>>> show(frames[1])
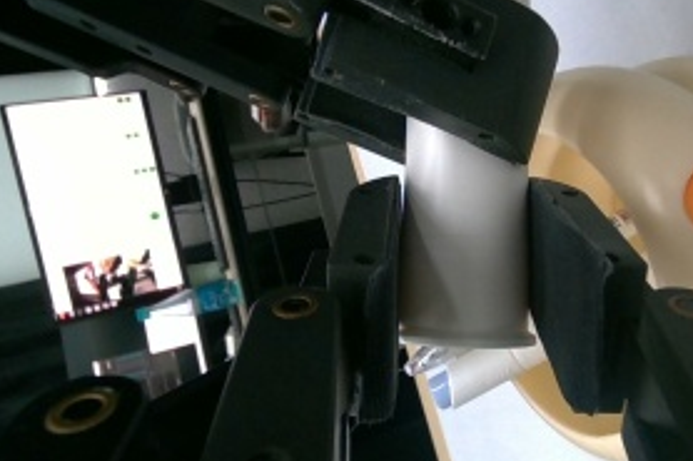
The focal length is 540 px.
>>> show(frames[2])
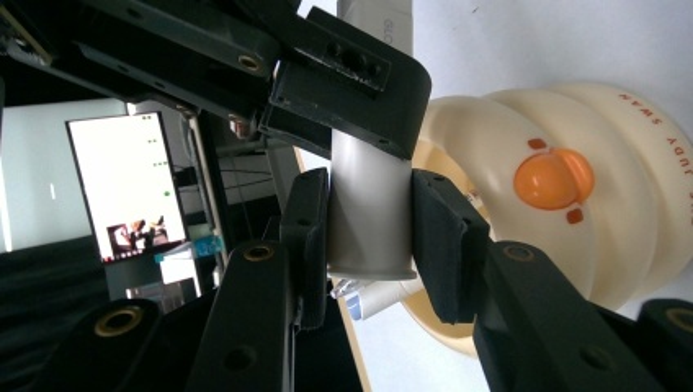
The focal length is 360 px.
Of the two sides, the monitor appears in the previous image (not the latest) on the left.
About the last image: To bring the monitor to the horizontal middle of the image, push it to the right.
